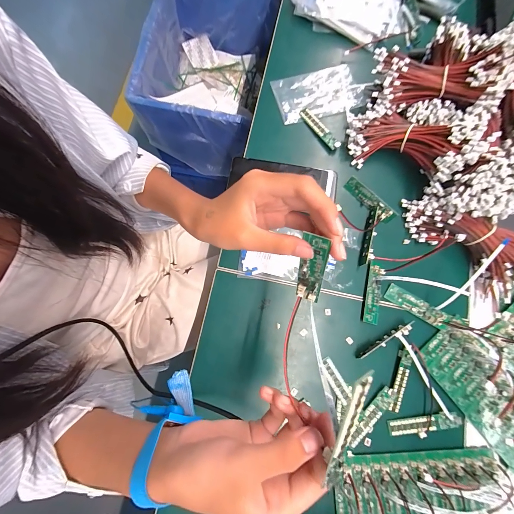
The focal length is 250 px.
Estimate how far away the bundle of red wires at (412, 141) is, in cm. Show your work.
Edge pixels: (360, 131), (459, 150)
Real size ~ 14.1 cm
Size in the image = sqrt((459 - 360)**2 + (150 - 131)**2) = 101 px
Depth = focal length * real size / size in the image = 250 * 14.1 / 101 = 34.9 cm
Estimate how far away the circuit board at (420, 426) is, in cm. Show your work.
Edge pixels: (389, 431), (462, 420)
Real size ~ 9.1 cm
Size in the image = sqrt((462 - 389)**2 + (431 - 420)**2) = 74 px
Depth = focal length * real size / size in the image = 250 * 9.1 / 74 = 30.7 cm
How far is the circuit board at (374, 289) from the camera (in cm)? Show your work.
Edge pixels: (374, 261), (365, 323)
Real size ~ 8.4 cm
Size in the image = sqrt((374 - 365)**2 + (323 - 261)**2) = 63 px
Depth = focal length * real size / size in the image = 250 * 8.4 / 63 = 33.3 cm
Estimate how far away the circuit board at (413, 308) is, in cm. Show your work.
Edge pixels: (387, 289), (447, 322)
Real size ~ 9.0 cm
Size in the image = sqrt((447 - 387)**2 + (322 - 289)**2) = 68 px
Depth = focal length * real size / size in the image = 250 * 9.0 / 68 = 33.1 cm
